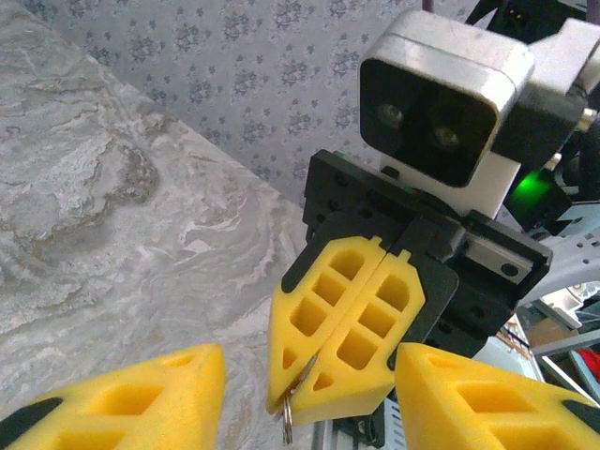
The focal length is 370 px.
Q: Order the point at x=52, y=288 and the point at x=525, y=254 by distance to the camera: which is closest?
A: point at x=525, y=254
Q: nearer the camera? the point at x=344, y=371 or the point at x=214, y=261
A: point at x=344, y=371
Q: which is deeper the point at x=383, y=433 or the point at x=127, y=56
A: point at x=127, y=56
